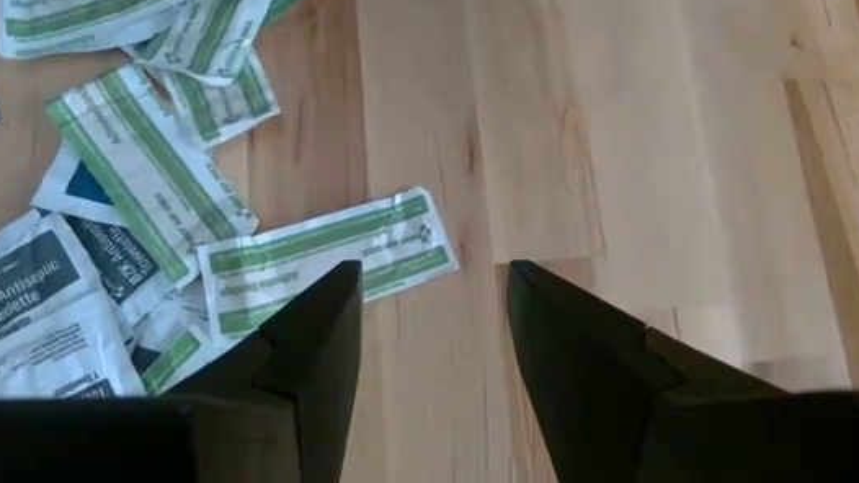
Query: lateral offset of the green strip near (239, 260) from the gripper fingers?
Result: Left by 6.4cm
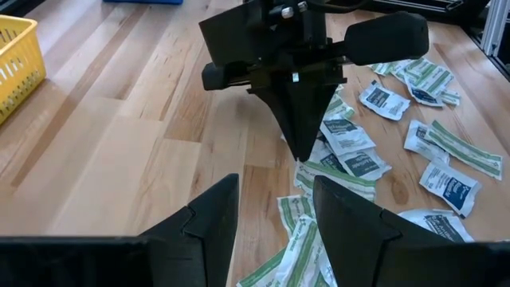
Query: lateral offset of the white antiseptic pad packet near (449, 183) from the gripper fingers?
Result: Right by 18.6cm
